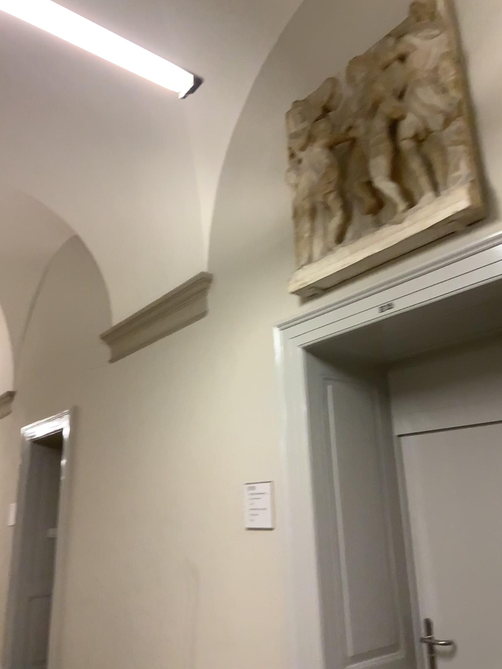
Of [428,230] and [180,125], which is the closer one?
[428,230]

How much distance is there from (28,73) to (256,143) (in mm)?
1870

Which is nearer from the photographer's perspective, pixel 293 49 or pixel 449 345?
pixel 449 345

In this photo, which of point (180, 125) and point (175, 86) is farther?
point (180, 125)

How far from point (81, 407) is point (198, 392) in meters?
1.60

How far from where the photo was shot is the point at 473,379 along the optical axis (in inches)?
104

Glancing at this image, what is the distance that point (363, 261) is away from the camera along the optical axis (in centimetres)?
236

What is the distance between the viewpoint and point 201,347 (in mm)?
3430

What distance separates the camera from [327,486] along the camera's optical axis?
257 centimetres

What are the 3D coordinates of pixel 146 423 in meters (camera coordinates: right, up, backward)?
(-0.71, -0.66, -3.83)

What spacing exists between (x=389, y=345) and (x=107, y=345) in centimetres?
256

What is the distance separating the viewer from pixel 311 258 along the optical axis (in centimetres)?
262

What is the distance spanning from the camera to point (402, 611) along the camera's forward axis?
102 inches

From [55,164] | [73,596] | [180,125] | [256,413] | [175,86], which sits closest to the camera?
[175,86]

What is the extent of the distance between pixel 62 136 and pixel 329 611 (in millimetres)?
3688

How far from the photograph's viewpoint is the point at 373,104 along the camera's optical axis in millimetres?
2451

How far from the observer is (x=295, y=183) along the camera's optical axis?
8.90 feet

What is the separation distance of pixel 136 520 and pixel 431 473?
2010mm

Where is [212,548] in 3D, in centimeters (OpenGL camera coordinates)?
(-20, -118, -298)

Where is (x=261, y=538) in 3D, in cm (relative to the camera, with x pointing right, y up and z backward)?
(6, -101, -266)

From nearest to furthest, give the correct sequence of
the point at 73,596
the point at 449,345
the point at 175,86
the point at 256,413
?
the point at 175,86
the point at 449,345
the point at 256,413
the point at 73,596

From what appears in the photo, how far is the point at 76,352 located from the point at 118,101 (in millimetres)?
2076

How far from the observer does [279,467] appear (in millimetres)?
2639
